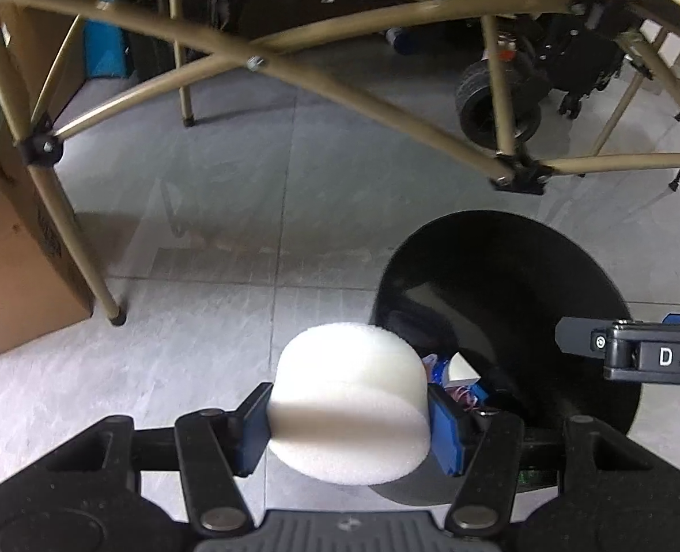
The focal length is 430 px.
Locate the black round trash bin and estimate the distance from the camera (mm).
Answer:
(516,271), 379 mm

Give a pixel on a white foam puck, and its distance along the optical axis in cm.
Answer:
(351,404), 12.2 cm

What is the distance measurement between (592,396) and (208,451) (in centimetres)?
34.5

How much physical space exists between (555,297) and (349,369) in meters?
0.31

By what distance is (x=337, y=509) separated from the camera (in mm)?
443

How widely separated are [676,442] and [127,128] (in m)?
1.16

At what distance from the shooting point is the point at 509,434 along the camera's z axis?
85 mm

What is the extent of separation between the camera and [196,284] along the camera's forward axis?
58.4 centimetres

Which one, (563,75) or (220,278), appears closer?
(220,278)

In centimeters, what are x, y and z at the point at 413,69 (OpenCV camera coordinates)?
(17.8, -51.0, 96.6)

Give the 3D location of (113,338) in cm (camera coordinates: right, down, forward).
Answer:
(-30.9, 8.3, 52.4)

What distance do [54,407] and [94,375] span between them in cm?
7.5

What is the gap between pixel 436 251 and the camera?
13.71 inches

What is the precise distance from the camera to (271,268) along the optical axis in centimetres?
61.2

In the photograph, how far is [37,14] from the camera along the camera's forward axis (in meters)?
0.56

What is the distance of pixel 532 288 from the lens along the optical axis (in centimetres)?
38.3

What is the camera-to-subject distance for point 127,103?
0.27 meters

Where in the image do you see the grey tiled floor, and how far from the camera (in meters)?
(239, 202), 0.674 meters

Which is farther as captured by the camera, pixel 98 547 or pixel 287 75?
pixel 287 75

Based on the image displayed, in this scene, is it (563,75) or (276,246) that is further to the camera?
(563,75)
